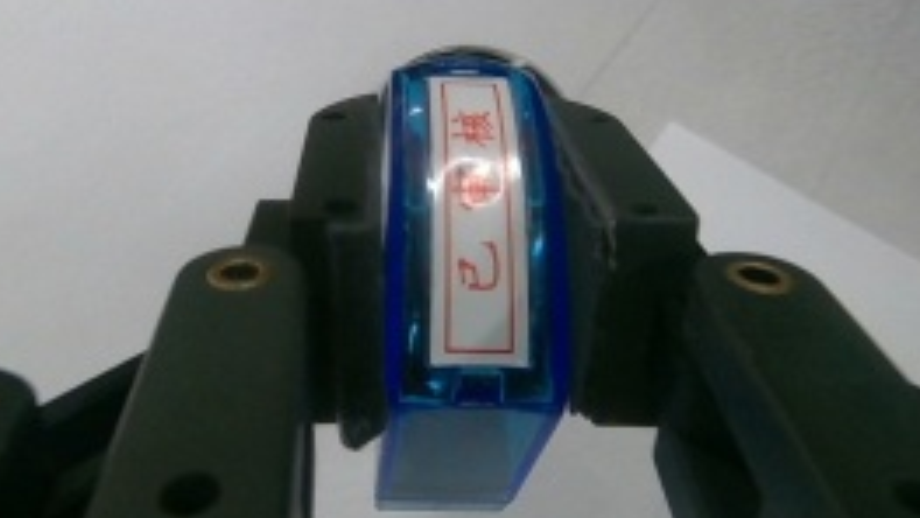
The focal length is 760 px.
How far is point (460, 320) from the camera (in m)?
0.096
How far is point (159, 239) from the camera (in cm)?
24.7
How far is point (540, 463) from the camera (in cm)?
21.7
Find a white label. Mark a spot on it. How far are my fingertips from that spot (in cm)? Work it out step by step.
Where the fingertips would meet: at (439, 201), depth ≈ 10.8 cm
White label: at (480, 250), depth ≈ 9.8 cm
Ahead = object depth − fingertip depth = 9.8 − 10.8 = -1.0 cm
Right of the fingertips ≈ 0.5 cm
Down from the fingertips ≈ 0.7 cm
Total distance = √(ahead² + right² + down²) = √((-1.0)² + 0.5² + 0.7²) = 1.3 cm
